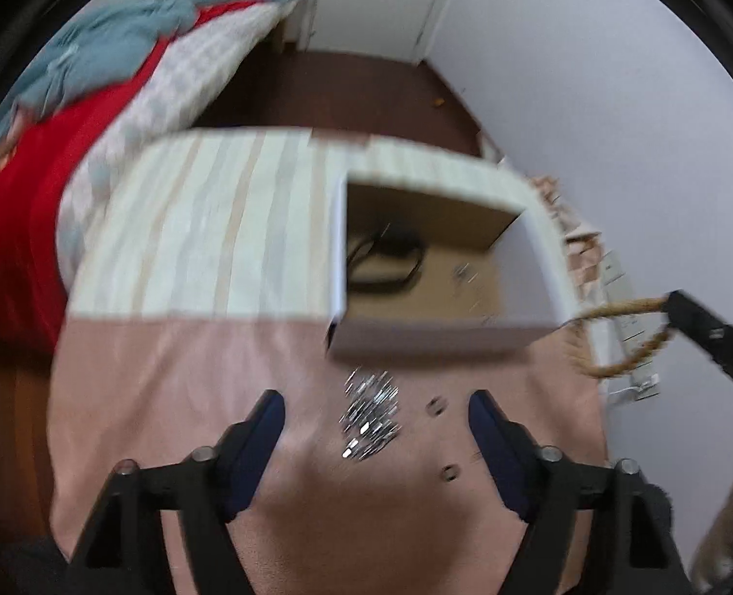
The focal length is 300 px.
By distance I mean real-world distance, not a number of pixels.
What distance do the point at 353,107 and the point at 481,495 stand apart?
4.886ft

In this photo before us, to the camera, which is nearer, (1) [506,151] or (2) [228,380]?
(2) [228,380]

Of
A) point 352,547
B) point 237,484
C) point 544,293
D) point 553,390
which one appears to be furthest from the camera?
point 553,390

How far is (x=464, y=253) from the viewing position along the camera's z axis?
29.4cm

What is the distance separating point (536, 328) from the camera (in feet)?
0.624

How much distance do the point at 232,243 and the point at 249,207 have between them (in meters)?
0.045

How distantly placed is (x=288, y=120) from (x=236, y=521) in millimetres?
1303

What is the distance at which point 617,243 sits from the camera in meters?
0.636

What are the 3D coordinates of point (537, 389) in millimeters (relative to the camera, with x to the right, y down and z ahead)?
(165, 87, 244)

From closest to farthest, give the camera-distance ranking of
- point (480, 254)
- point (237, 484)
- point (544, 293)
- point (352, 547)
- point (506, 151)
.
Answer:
1. point (237, 484)
2. point (352, 547)
3. point (544, 293)
4. point (480, 254)
5. point (506, 151)

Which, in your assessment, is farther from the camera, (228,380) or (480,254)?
(480,254)

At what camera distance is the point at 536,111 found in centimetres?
87.5

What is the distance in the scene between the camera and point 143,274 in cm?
20.9

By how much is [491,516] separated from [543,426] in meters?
0.099

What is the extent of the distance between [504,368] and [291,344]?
186mm

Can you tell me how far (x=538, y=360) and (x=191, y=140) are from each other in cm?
47.8

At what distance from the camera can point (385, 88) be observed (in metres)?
1.397

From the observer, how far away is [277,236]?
25.5 cm

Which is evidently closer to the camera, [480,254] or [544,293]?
[544,293]

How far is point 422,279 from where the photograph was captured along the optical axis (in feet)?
0.878

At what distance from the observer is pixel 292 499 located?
16.4 cm

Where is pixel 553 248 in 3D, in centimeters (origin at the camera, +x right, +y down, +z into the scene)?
(25.3, -7.0, 34.5)

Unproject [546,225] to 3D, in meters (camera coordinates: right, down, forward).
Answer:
(0.258, -0.107, 0.363)
